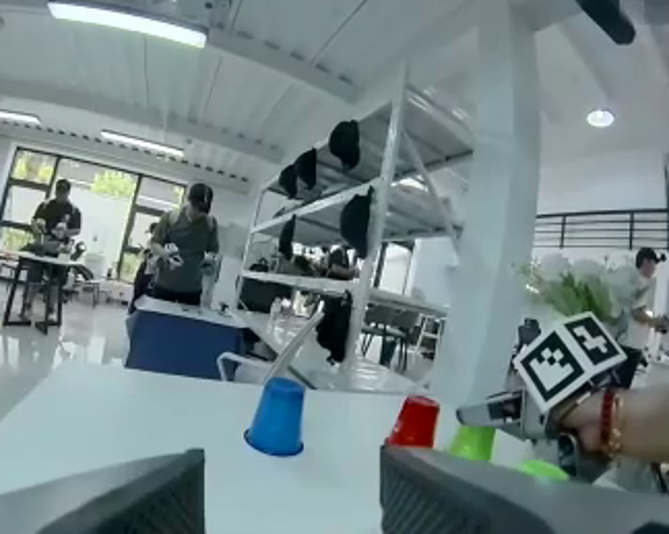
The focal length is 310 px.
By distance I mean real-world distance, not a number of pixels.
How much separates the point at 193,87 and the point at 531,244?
350.6 cm

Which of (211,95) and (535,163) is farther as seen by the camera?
(211,95)

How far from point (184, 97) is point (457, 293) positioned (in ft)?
12.012

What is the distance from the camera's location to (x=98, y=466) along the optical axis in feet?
0.616

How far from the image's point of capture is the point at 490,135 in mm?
1359

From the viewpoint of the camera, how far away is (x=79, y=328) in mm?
2737

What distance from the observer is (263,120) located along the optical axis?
3639mm

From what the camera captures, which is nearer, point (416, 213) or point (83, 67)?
point (416, 213)

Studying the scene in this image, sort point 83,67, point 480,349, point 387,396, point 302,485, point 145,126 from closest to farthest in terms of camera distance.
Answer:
point 302,485 → point 387,396 → point 480,349 → point 83,67 → point 145,126

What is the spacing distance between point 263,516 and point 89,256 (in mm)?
5101

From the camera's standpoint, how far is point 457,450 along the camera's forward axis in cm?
38.2

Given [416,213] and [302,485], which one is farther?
[416,213]

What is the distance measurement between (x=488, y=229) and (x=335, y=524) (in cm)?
129.6

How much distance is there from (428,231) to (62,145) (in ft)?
17.825

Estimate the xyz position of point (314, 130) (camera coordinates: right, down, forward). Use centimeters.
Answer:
(-19.6, -156.3, 344.3)

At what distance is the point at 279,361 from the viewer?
0.917 m

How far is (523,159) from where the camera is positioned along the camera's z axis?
1.293m

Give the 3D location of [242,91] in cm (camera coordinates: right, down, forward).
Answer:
(-93.5, -191.8, 305.9)

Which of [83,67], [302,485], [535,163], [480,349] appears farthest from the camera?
[83,67]

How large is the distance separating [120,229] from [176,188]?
3.585 ft

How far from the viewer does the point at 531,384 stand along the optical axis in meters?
0.284

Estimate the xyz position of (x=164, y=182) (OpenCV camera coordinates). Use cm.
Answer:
(-262.5, -138.7, 438.1)

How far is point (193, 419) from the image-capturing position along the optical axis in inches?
13.10
